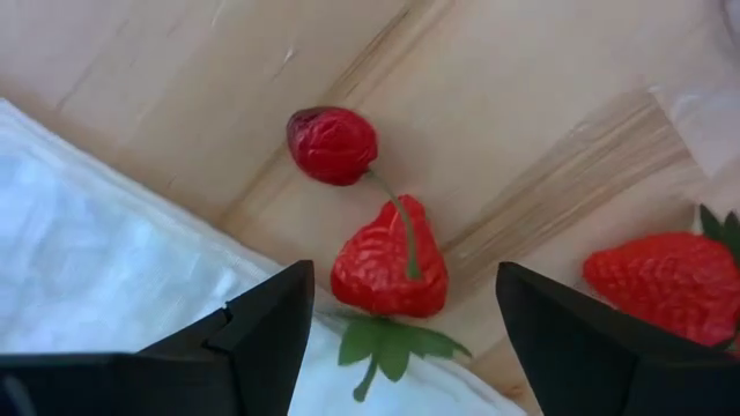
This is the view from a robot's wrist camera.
**From the camera, how far is the cherry at column 333, row 146 (millimetres)?**
91

**What's the distance to the point at column 626, row 276 from the camera position (millimetres)?**
109

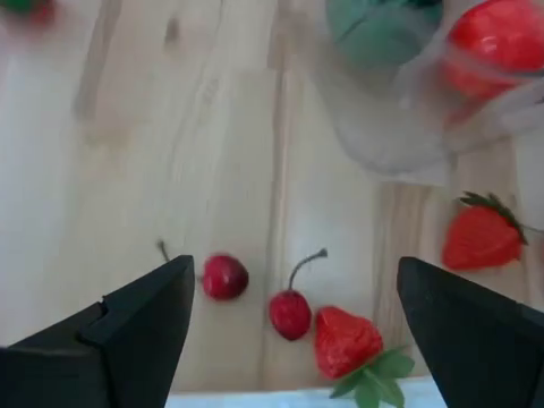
**From the camera, how far is the point at column 129, row 383 (millimetres)?**
66

**What's the distance to the strawberry at column 346, row 343 from the camera position (millimetres)?**
165

